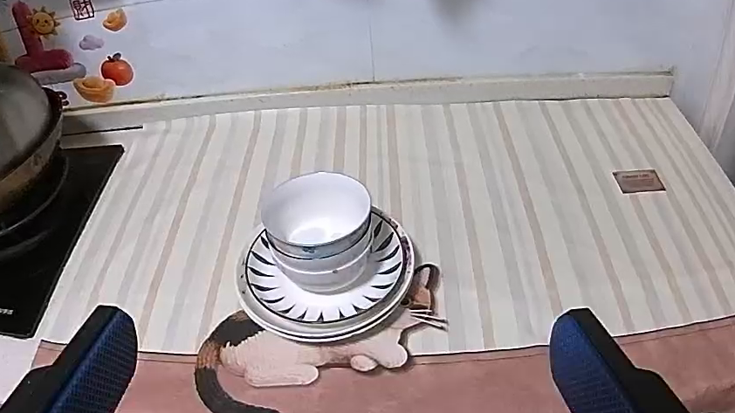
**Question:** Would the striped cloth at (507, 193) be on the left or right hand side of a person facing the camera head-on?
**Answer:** left

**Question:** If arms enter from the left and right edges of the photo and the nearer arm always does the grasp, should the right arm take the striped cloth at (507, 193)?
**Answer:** yes

